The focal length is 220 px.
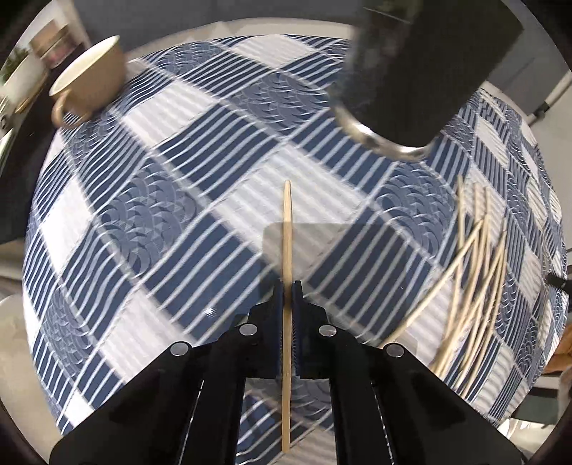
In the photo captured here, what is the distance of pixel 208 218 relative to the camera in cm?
12.9

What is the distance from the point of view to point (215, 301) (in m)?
0.116

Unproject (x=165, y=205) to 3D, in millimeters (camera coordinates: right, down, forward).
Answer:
(-79, -18, 128)

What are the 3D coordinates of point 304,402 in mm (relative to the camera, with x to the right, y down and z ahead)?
(12, 102, 104)

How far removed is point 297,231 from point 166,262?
83 mm

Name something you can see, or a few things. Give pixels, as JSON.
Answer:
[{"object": "tan cup", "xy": [89, 82]}]

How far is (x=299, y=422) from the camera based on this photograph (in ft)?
0.326

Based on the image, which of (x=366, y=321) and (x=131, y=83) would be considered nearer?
(x=366, y=321)

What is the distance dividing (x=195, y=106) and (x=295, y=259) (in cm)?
15.1

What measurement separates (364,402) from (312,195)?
0.391 ft

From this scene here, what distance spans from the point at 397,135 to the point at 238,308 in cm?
17.6

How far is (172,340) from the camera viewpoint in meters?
0.107

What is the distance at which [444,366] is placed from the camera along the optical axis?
0.113 m

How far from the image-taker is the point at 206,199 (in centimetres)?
13.2

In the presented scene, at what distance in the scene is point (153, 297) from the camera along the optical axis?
0.112 m

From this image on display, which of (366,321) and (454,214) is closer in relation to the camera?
(366,321)

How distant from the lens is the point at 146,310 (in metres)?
0.110

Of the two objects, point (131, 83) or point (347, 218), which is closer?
point (347, 218)
